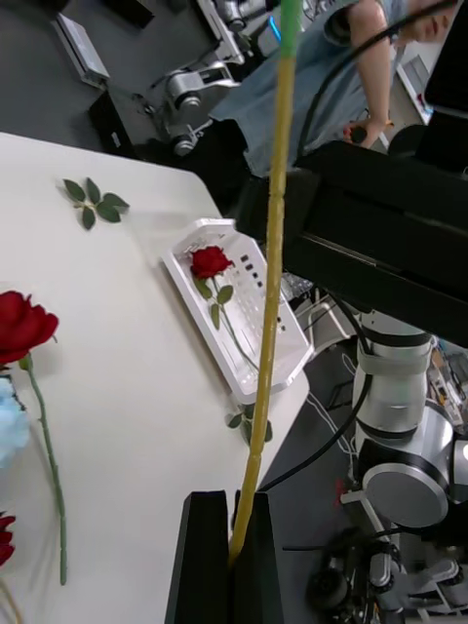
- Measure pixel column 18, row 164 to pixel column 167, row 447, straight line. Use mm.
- Just about 488 mm.
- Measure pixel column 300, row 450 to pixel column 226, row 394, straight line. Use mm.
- Just about 1979 mm.
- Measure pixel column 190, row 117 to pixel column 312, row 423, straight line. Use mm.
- Just about 2213 mm.
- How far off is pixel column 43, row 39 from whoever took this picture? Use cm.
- Estimated at 215 cm.
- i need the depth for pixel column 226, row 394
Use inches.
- I'd estimate 30 in.
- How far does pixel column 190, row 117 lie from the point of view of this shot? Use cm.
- 218 cm, roughly.
